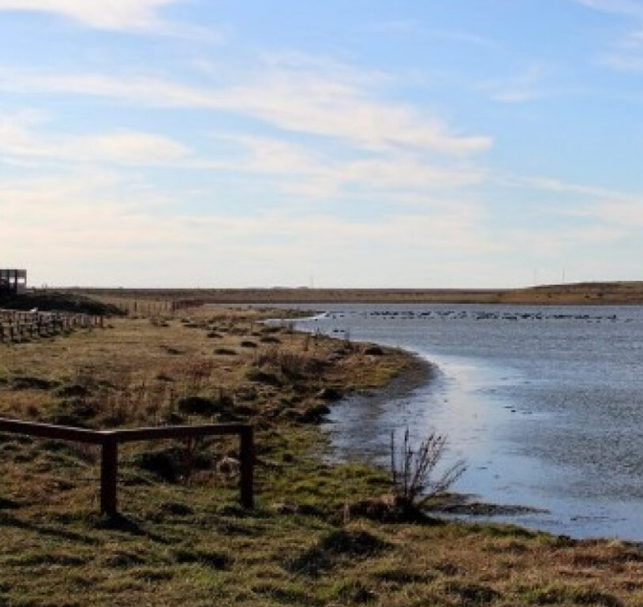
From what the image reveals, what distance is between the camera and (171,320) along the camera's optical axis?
79066mm

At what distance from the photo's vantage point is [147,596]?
877cm

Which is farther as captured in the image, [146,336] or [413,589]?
[146,336]

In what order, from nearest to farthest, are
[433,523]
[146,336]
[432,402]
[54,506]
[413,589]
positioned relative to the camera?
[413,589] → [54,506] → [433,523] → [432,402] → [146,336]

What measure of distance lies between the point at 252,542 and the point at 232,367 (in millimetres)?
29516

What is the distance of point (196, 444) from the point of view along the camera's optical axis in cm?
1727

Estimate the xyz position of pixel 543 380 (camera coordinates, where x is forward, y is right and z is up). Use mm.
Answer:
(44117, 8942, -3122)

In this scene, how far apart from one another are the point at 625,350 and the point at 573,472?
4609 cm

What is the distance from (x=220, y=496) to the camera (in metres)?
13.8

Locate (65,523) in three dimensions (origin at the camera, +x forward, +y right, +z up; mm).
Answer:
(11213, -2640, -2267)

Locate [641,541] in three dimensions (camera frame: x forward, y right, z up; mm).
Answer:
(14784, 4339, -3229)

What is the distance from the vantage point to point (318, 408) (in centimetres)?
3069

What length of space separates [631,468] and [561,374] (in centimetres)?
2585

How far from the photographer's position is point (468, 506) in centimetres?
1713

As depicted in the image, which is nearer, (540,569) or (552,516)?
(540,569)

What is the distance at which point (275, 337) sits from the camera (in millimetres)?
63837

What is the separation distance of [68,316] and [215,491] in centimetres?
4676

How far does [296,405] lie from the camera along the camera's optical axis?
3153cm

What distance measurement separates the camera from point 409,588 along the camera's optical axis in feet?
31.0

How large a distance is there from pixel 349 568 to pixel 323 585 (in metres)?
0.74

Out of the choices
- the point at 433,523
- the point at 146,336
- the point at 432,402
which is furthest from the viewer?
the point at 146,336

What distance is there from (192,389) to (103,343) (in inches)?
685

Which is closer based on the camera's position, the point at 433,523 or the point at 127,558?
the point at 127,558
